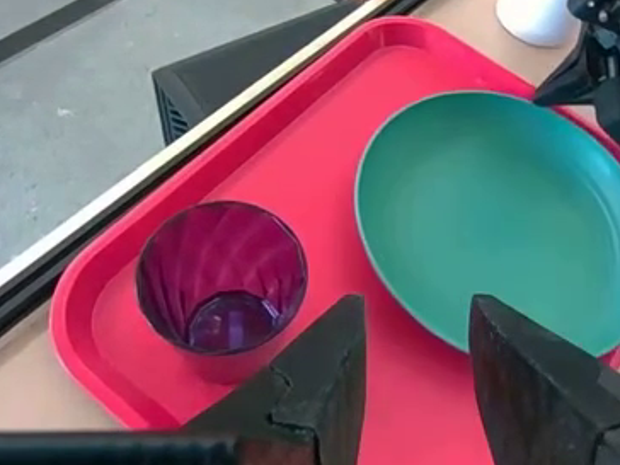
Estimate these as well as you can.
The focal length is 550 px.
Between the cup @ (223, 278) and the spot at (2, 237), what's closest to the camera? The cup @ (223, 278) and the spot at (2, 237) differ in depth, and the closer of them is the cup @ (223, 278).
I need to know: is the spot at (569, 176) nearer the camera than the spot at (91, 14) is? yes
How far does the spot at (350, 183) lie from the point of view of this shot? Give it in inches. From the viewpoint of this photo, the spot at (350, 183) is 18.8 inches away.
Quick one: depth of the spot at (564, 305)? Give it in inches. The spot at (564, 305) appears at a camera distance of 16.5 inches.
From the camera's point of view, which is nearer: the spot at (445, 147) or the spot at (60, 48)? Out of the spot at (445, 147) and the spot at (60, 48), closest to the camera is the spot at (445, 147).
